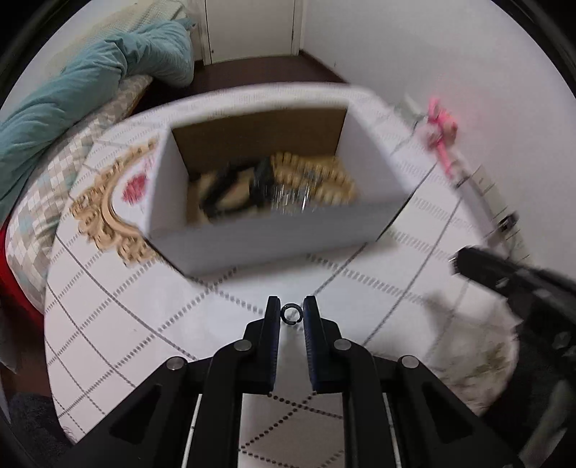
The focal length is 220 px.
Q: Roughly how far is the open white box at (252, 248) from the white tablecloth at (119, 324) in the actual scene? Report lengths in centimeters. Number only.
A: 14.5
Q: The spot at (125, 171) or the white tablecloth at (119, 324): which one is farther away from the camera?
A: spot at (125, 171)
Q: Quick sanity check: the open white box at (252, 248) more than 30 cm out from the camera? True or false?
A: false
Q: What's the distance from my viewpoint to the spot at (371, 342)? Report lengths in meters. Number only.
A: 0.156
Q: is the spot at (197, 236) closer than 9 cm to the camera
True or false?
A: false
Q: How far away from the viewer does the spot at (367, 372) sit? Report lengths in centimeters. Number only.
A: 6.6
